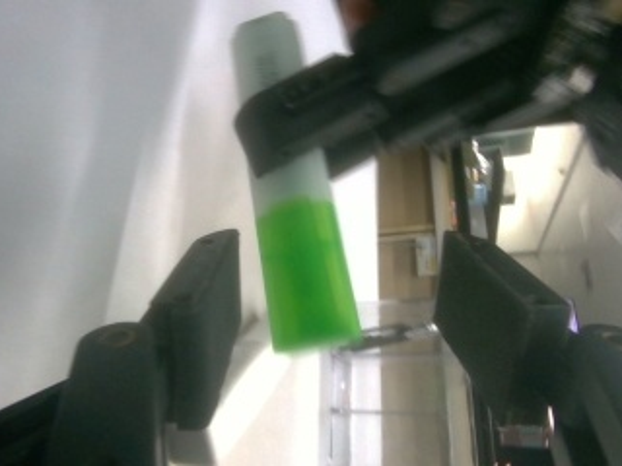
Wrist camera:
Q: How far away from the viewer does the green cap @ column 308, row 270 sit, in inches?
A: Estimated at 4.4 inches.
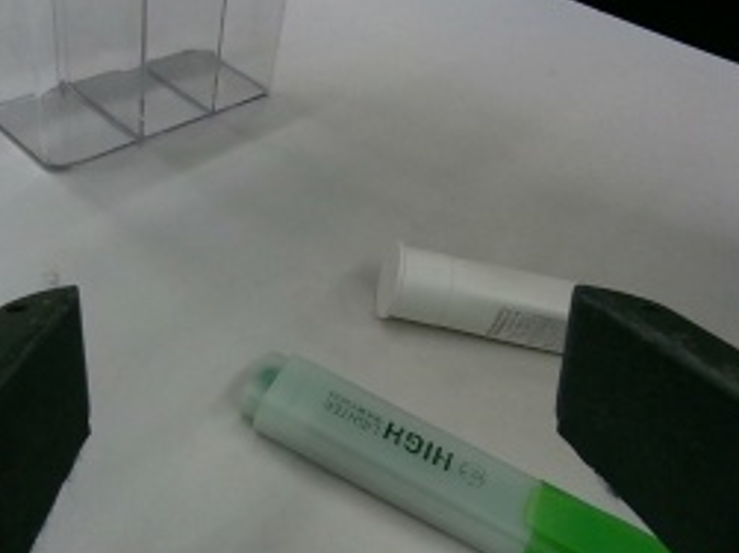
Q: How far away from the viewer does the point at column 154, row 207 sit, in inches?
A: Estimated at 9.4 inches.
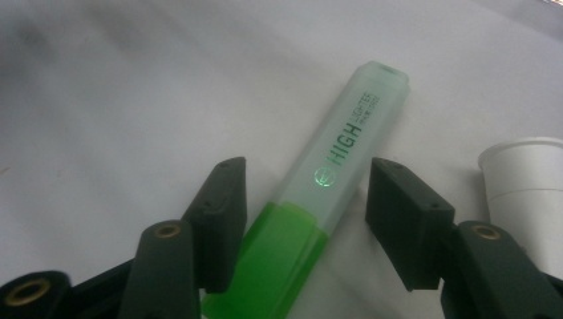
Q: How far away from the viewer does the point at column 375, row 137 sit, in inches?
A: Estimated at 4.3 inches.
